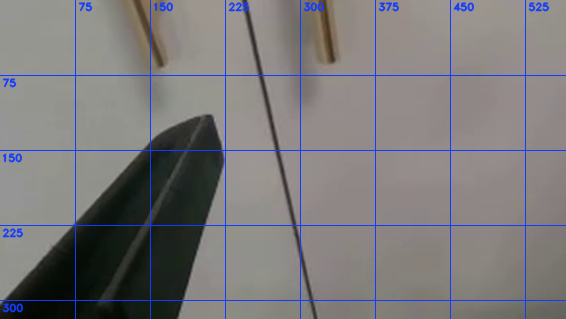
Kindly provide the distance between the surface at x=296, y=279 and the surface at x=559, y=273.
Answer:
Approx. 19.3 cm
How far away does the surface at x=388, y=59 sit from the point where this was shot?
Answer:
Approx. 32.0 cm
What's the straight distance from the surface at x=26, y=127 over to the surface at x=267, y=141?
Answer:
Approx. 13.0 cm
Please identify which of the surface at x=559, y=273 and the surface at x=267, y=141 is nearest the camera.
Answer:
The surface at x=267, y=141
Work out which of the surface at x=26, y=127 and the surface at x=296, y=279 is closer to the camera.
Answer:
The surface at x=26, y=127
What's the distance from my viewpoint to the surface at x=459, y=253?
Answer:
Approx. 42.8 cm
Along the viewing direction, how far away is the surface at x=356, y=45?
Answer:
Approx. 31.6 cm
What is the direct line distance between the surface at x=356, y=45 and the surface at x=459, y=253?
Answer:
Approx. 18.7 cm
